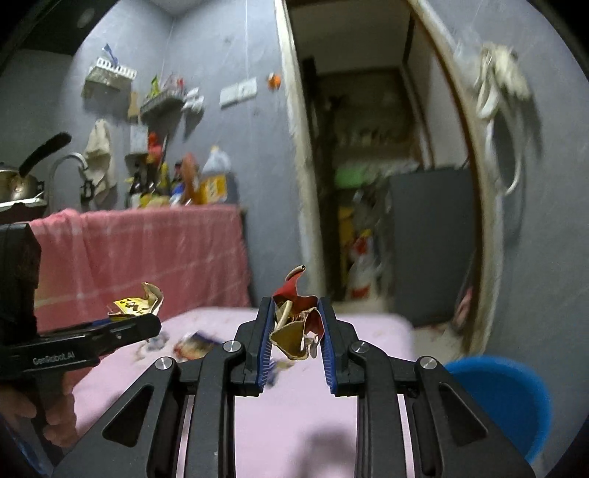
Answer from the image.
| the spot at <300, 177> z distance from camera | 773 mm |
| the spot at <385, 117> depth | 1719 mm |
| the spot at <368, 224> → the spot at <339, 336> length | 1699 mm |
| distance between the spot at <346, 406> and the spot at <300, 177> | 718 mm |
| the spot at <386, 134> observed depth | 1751 mm |
